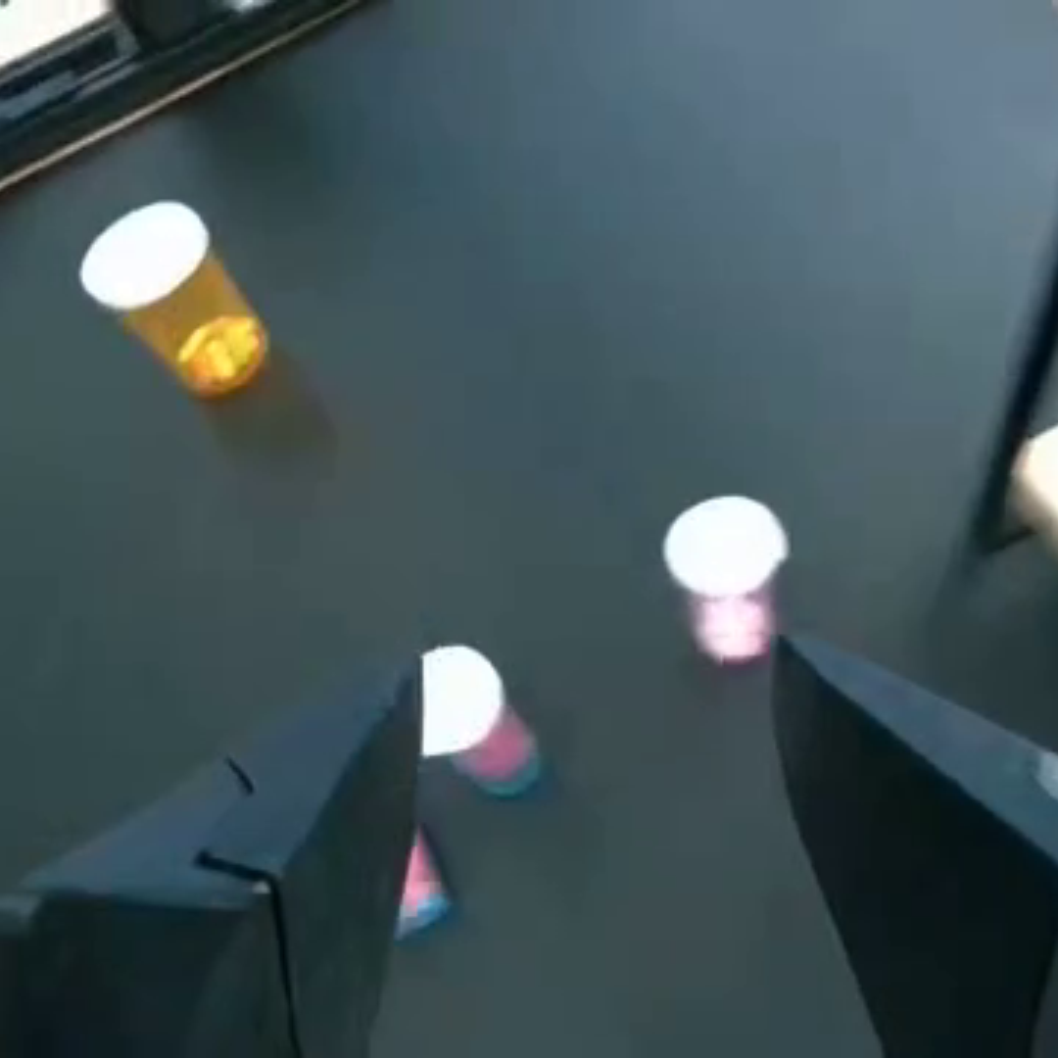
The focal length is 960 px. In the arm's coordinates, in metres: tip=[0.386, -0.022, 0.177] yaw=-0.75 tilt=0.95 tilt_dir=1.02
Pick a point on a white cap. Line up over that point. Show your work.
White cap: pixel (727, 545)
Spot straight below the gripper: (748, 943)
Error right in the image: about 0.009 m (as if seen from straight overhead; perspective puts the point's pixel left of the landing spot)
Error up in the image: about 0.087 m
Image right, in the arm's axes = (cos(yaw), sin(yaw)) = (cos(-0.75), sin(-0.75)) = (0.732, -0.682)
Image up, in the arm's axes = (-sin(yaw), cos(yaw)) = (0.682, 0.732)
Move = error right * image right + error up * image up = 0.009 * (0.732, -0.682) + 0.087 * (0.682, 0.732) = (0.066, 0.058) m
New position = tip + move = (0.386, -0.022) + (0.066, 0.058) = (0.452, 0.036) m
Length of the move = sqrt(0.066^2 + 0.058^2) = 0.088 m
Lined up before moving (within 0.02 m)? 0.088 >= 0.02, so no
